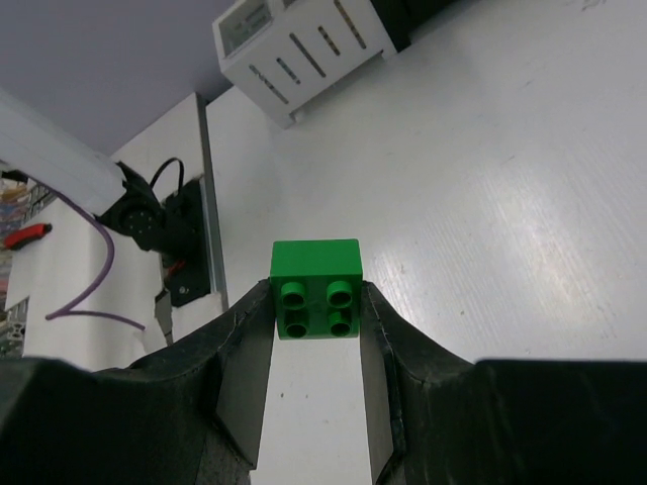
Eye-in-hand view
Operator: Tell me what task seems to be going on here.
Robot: The gripper seems to be picking up or moving a green toy brick.
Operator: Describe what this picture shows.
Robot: Two black gripper fingers hold a green toy brick with round studs above a shiny pale surface, with a slotted white box at the top and a white arm-like part and a purple cable on the left.
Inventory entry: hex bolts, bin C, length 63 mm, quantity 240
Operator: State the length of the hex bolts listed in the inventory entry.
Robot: 63 mm
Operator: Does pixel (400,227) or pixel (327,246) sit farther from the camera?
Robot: pixel (400,227)
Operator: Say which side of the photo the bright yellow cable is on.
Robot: The cable on the left side of the photo is purple, not yellow.
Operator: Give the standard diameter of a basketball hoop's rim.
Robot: A standard basketball rim is 18 inches, or about 46 cm, across on the inside.
